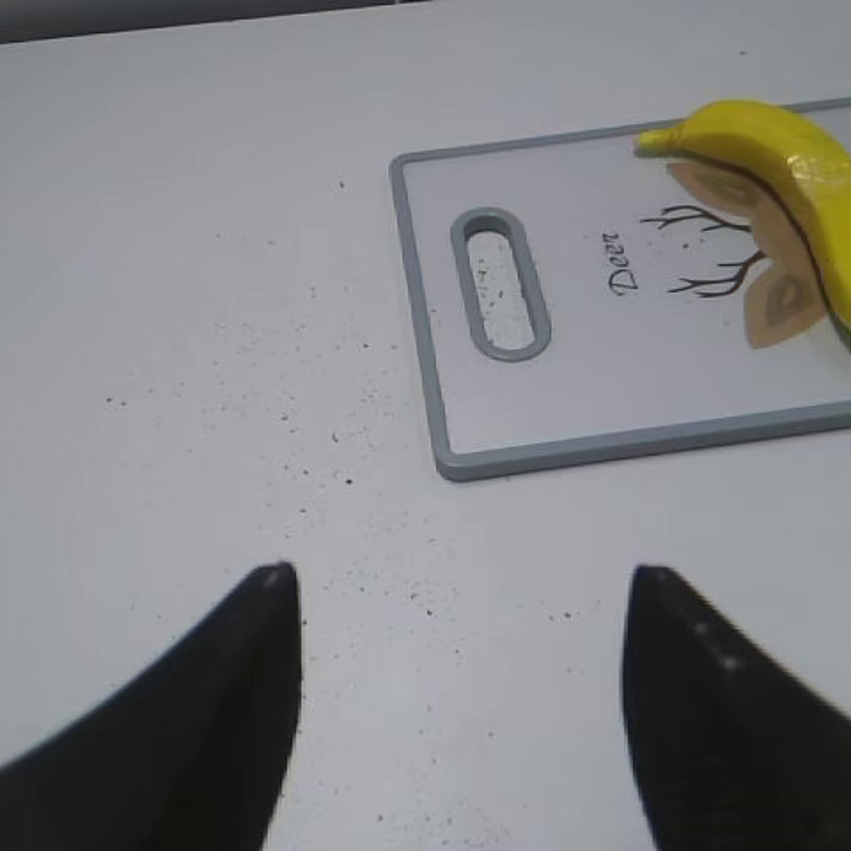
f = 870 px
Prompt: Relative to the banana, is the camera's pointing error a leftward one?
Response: yes

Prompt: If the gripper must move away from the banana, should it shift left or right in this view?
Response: left

